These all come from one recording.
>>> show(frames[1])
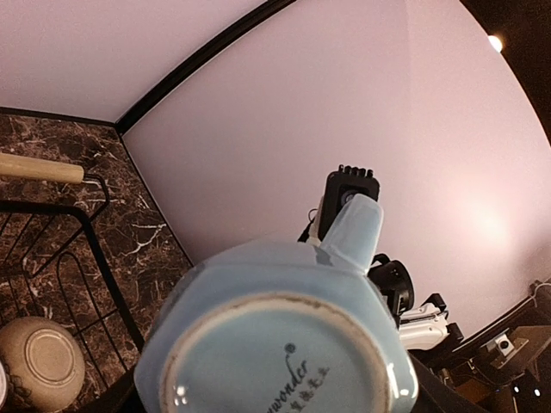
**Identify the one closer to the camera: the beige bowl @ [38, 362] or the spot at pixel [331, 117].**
The beige bowl @ [38, 362] is closer to the camera.

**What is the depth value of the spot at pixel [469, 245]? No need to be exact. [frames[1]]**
About 59 cm.

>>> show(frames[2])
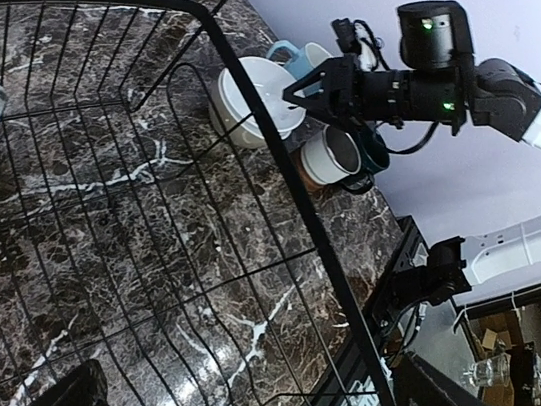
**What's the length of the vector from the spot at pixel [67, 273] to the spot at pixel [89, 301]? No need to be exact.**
They're about 3 cm apart.

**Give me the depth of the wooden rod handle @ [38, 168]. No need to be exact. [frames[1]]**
20 cm, roughly.

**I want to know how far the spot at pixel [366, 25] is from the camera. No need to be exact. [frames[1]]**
59 cm, roughly.

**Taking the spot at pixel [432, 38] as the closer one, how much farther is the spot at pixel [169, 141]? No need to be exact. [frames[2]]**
About 11 cm.

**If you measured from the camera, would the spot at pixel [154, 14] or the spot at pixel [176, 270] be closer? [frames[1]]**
The spot at pixel [154, 14], by the look of it.

